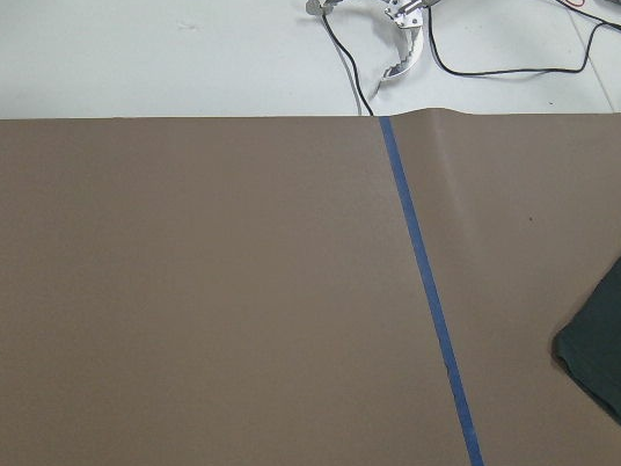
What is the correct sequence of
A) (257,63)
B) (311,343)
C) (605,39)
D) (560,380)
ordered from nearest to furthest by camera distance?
(311,343)
(560,380)
(257,63)
(605,39)

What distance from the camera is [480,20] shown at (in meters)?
0.746

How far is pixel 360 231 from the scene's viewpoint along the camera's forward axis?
1.460 ft

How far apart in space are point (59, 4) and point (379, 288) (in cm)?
46.2

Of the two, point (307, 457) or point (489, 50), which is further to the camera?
point (489, 50)

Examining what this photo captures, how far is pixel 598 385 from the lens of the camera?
0.432m

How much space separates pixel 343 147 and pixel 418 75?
25.9 cm

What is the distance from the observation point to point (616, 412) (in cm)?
42.7

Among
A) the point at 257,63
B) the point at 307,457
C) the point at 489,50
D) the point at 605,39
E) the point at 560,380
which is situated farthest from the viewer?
the point at 605,39

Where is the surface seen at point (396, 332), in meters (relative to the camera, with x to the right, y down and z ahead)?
(0.067, 0.077, 0.415)

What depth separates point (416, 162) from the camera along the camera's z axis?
485 millimetres

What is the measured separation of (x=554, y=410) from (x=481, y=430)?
0.068 meters

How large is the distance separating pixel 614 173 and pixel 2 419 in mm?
566

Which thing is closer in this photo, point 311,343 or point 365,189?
point 311,343

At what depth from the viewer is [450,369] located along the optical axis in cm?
41.1

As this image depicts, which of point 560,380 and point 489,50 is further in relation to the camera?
point 489,50

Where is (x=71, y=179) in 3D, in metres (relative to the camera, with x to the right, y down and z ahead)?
(-0.178, -0.040, 0.411)

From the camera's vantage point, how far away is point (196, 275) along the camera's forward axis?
401 mm

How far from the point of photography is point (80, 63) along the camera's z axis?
22.38 inches

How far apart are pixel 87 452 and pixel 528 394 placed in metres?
0.322

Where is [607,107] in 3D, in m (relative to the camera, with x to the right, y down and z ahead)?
(0.412, -0.175, 0.734)

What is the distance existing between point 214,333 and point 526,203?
0.308 m

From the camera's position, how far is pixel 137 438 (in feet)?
1.139
